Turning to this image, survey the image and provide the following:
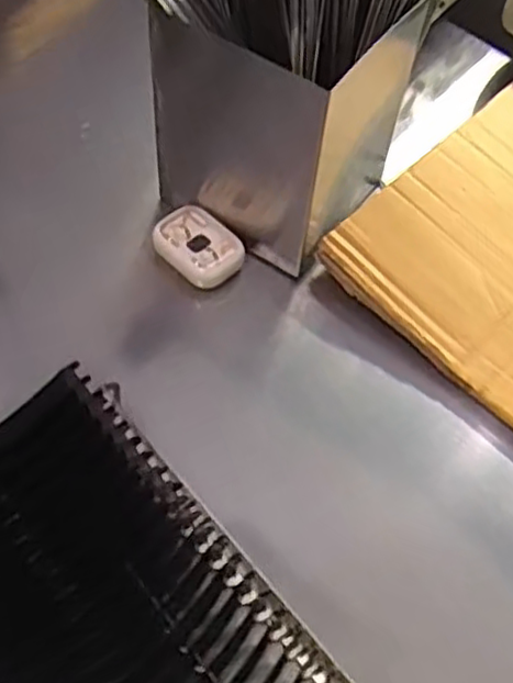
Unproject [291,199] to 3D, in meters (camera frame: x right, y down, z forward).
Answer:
(0.031, -0.124, 0.666)

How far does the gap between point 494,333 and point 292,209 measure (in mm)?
202

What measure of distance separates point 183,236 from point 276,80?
0.163 meters

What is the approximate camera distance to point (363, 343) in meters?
0.650

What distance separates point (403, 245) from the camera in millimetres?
653

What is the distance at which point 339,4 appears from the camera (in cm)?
55.0

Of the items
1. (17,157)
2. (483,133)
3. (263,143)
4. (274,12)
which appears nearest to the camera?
(274,12)

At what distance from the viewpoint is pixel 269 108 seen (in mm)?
588

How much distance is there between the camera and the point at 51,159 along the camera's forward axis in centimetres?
82.8

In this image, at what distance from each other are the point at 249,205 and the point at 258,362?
142mm

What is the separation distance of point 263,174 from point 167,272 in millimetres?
123

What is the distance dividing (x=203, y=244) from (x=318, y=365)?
0.142m

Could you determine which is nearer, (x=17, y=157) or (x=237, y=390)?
(x=237, y=390)

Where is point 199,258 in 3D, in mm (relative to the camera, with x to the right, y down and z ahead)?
(-47, -69, 639)

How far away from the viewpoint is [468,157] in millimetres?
688

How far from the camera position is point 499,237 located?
0.663 metres

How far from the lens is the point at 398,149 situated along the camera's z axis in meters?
0.949

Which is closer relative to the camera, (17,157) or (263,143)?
(263,143)

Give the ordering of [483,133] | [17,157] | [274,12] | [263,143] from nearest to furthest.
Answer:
[274,12]
[263,143]
[483,133]
[17,157]

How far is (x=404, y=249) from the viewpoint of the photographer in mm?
652

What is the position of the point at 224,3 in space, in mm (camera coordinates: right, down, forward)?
(-25, -259, 573)

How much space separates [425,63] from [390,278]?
354mm

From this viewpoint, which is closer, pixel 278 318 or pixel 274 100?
pixel 274 100
